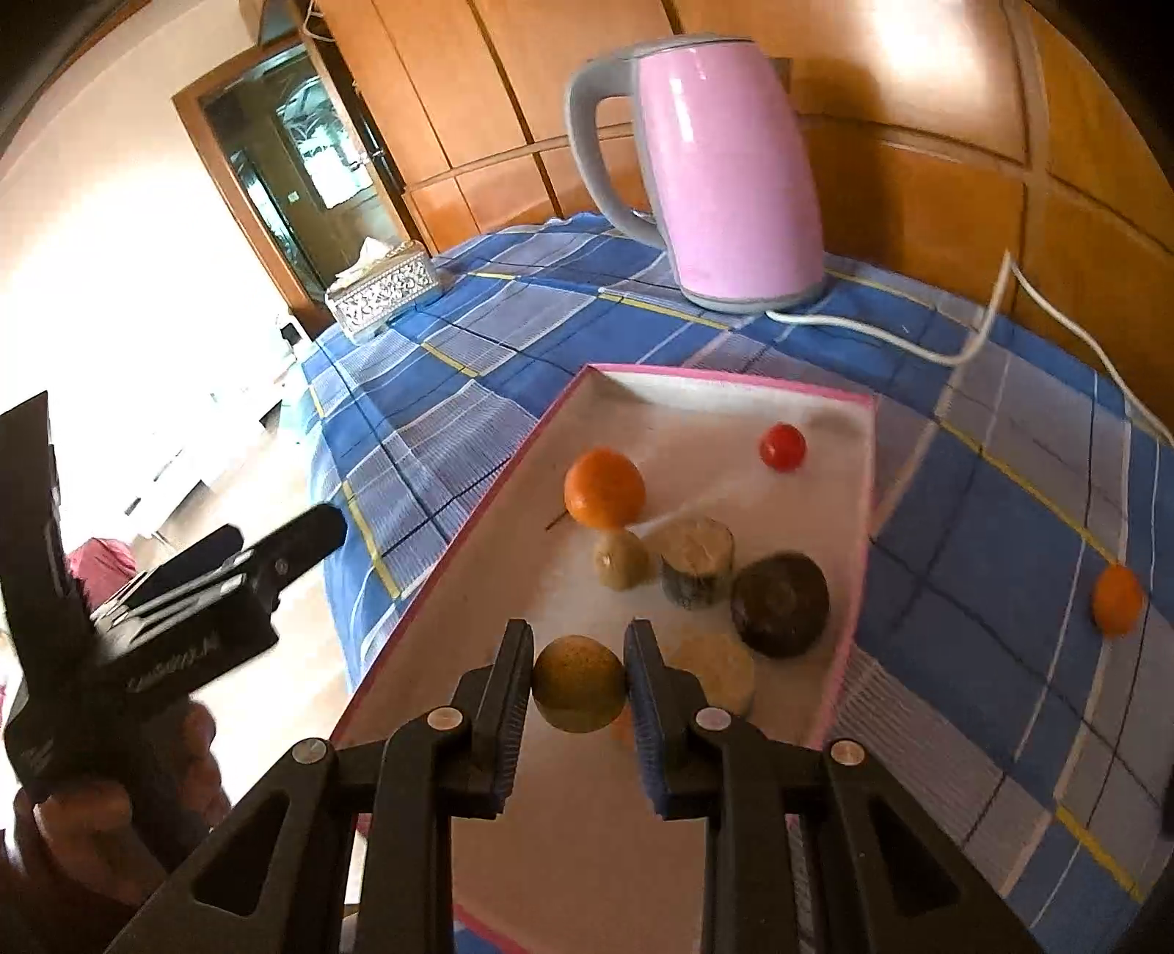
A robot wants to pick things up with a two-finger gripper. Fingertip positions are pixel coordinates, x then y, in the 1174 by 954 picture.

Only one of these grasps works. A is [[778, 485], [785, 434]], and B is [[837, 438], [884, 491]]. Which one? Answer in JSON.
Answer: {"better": "A", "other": "misses"}

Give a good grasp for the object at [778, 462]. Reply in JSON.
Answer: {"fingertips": [[756, 437], [802, 487]]}

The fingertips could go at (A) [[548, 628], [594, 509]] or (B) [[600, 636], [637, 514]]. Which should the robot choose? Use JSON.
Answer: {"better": "B", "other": "misses"}

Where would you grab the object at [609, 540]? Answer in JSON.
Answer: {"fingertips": [[589, 621], [652, 524]]}

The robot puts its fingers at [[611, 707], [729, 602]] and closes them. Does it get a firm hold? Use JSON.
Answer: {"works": false, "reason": "finger_hits_object"}

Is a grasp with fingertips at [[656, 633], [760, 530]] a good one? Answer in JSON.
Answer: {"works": true}

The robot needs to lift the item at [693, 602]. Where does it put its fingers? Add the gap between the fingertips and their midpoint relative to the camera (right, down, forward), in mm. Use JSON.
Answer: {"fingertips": [[720, 688], [762, 532]], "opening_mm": 78, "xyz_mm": [73, 40, 184]}

